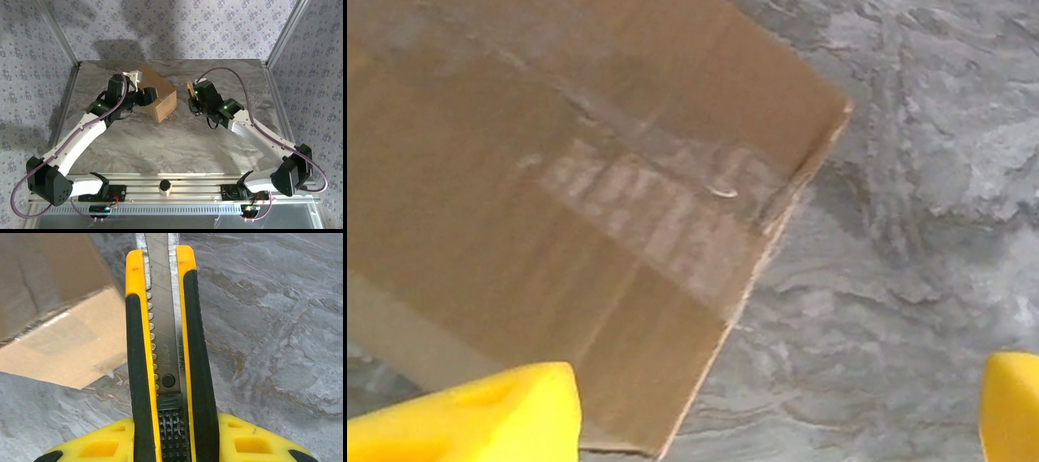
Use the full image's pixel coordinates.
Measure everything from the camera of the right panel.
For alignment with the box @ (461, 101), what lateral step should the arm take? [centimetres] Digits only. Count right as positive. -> -8.1
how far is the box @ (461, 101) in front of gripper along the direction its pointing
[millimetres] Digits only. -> 94
